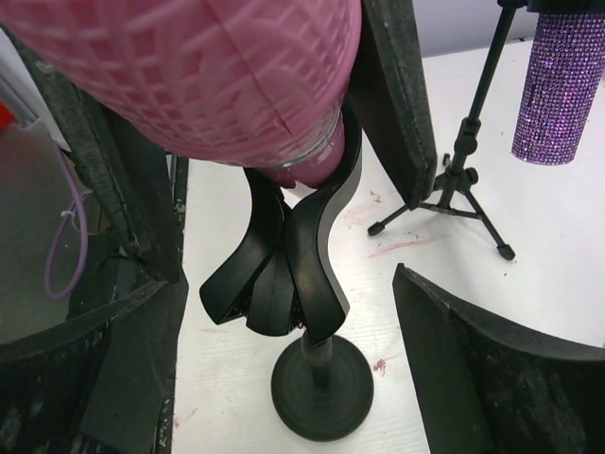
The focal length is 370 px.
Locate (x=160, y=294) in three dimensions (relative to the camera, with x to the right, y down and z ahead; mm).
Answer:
(-48, 22, 122)

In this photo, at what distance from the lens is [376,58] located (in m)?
0.063

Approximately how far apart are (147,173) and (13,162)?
77.6cm

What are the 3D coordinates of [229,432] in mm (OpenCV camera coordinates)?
(-80, 216, 391)

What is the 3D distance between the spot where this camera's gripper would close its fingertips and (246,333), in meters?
0.324

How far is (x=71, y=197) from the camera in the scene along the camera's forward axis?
597 mm

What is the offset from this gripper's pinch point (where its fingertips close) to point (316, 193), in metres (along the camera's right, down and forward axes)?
(0.010, -0.032, -0.018)

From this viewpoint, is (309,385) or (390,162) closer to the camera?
(390,162)

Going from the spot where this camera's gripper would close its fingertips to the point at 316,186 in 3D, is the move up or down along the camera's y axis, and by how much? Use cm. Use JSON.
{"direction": "up", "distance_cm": 3.5}

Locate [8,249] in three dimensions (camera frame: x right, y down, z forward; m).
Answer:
(-0.445, 0.030, 0.552)

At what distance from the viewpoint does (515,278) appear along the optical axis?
449 mm

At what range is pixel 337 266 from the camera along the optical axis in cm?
48.4

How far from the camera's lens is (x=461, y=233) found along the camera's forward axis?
1.612 feet

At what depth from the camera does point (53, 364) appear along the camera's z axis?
6.9 centimetres

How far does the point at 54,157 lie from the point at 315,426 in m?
0.626

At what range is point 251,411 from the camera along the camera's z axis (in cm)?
40.0

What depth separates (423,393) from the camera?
4.47 inches

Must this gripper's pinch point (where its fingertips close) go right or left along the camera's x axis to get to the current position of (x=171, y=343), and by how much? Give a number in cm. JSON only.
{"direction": "left", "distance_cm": 4.1}

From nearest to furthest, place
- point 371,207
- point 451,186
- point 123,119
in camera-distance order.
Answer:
point 123,119 < point 451,186 < point 371,207

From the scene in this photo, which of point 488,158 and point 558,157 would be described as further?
point 488,158

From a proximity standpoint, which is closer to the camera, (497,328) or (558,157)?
(497,328)

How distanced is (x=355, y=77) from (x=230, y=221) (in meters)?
0.479

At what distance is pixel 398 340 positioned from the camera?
42.5 cm

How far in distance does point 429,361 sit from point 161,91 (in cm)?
10.0

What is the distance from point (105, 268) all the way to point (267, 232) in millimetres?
471

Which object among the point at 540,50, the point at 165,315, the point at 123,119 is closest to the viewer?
the point at 123,119
